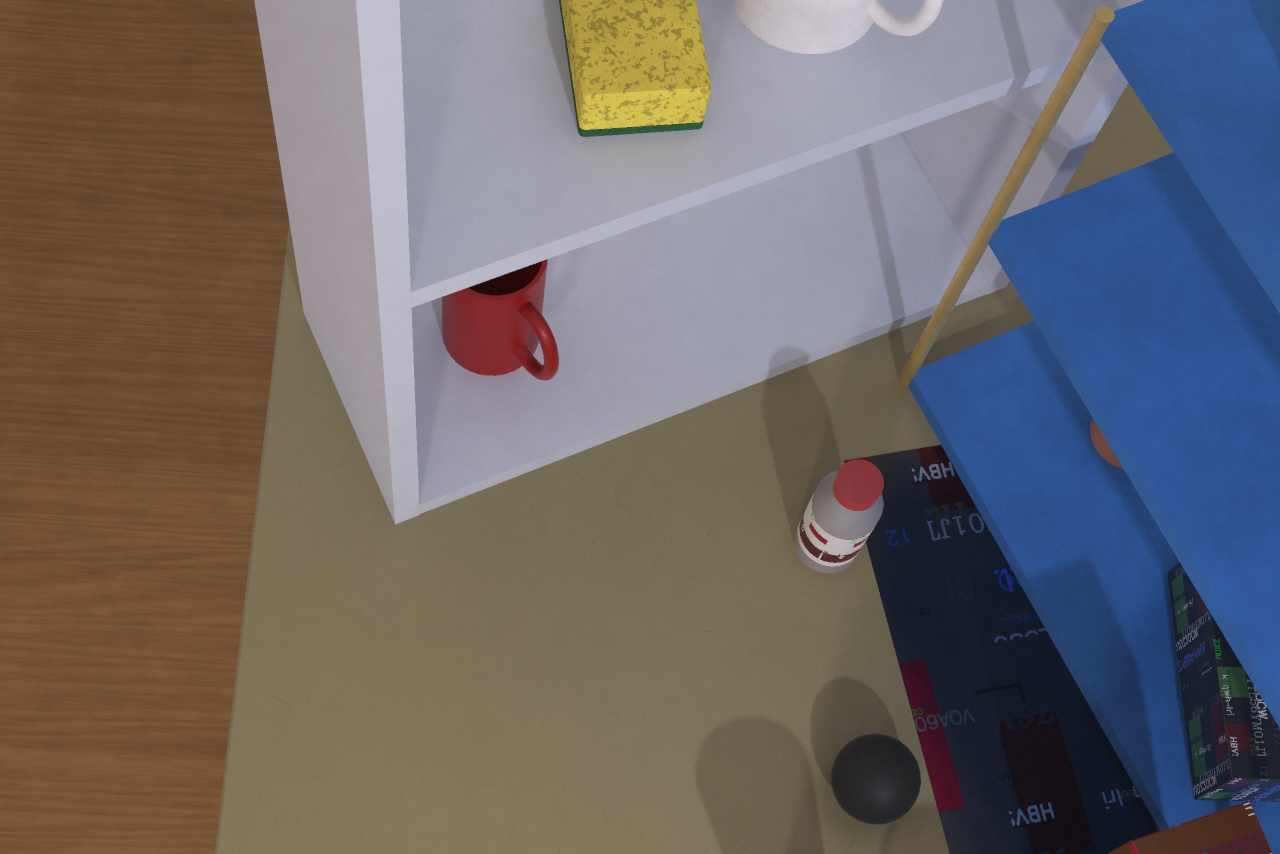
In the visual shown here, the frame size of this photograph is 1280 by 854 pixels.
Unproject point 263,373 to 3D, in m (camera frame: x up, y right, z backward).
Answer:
(0.067, -0.469, -2.285)

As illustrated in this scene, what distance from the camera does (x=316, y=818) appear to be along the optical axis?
1147mm

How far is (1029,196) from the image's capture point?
1228 mm

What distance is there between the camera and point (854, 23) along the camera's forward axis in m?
1.003

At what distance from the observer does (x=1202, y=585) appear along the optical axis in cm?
102.9

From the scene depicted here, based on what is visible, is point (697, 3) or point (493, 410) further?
point (493, 410)

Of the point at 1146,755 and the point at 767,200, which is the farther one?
the point at 767,200

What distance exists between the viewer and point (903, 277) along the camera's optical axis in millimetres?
1321

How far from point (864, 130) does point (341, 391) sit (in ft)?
1.395

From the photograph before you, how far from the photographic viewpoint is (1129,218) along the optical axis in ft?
3.650

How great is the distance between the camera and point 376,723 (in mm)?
1174

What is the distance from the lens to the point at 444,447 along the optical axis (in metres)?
1.235

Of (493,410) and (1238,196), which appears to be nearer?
(1238,196)

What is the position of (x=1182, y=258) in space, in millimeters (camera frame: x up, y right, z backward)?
(101, 326, -1105)

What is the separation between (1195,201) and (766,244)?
1.044 ft

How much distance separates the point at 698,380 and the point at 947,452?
182mm

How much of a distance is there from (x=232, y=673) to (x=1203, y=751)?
4.169 feet
